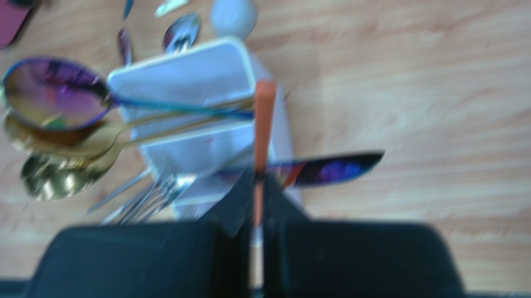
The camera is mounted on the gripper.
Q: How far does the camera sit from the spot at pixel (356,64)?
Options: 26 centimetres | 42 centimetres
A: 26 centimetres
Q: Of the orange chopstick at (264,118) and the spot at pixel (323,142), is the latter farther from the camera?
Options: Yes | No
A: Yes
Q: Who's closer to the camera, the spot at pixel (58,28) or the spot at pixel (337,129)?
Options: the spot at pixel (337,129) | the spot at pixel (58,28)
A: the spot at pixel (337,129)
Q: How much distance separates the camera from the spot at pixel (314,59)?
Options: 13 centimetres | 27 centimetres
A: 27 centimetres
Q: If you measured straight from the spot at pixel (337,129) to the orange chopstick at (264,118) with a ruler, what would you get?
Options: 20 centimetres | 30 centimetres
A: 20 centimetres
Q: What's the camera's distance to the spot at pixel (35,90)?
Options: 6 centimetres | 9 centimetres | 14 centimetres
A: 14 centimetres
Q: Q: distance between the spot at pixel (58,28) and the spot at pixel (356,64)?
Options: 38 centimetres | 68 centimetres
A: 38 centimetres
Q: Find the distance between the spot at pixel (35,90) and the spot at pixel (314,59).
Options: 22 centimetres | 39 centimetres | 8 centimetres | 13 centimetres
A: 22 centimetres
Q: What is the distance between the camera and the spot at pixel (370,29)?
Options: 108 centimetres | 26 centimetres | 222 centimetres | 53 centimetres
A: 26 centimetres
